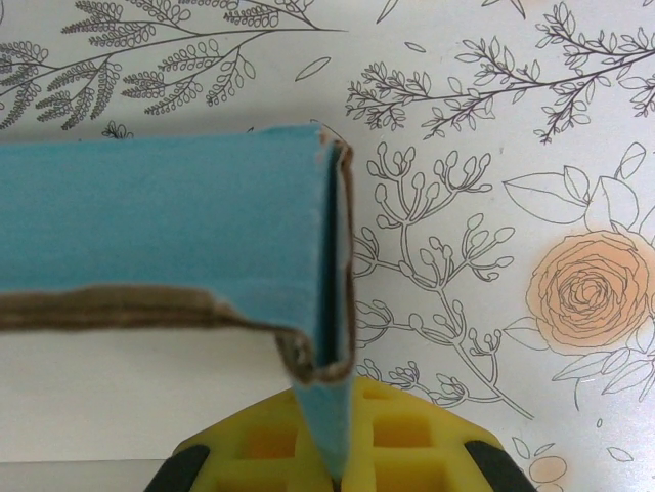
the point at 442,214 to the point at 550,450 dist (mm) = 92
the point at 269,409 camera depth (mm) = 75
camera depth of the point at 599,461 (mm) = 136
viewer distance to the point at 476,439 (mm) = 64
